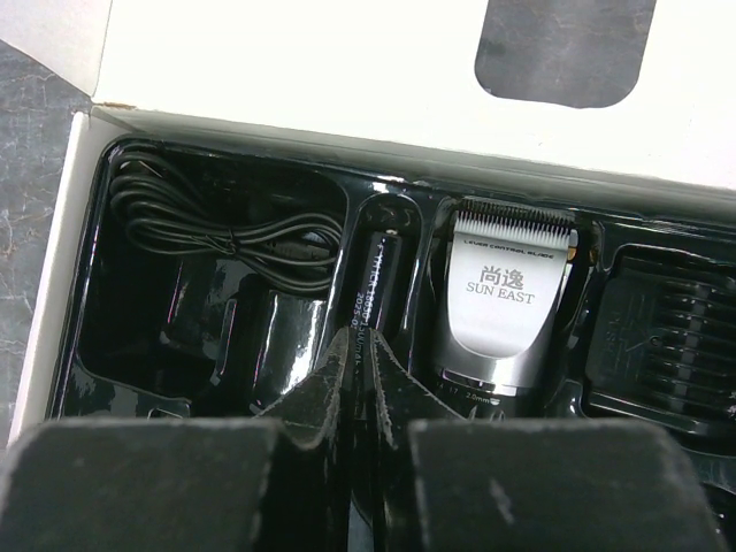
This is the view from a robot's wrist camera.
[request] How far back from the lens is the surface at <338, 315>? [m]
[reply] 0.16 m
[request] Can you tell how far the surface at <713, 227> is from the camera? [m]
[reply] 0.13 m
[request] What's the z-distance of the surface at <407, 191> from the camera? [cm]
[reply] 15 cm
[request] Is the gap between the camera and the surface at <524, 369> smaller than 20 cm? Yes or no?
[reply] yes
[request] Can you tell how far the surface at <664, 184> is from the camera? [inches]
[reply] 5 in
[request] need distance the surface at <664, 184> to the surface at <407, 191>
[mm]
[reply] 74 mm
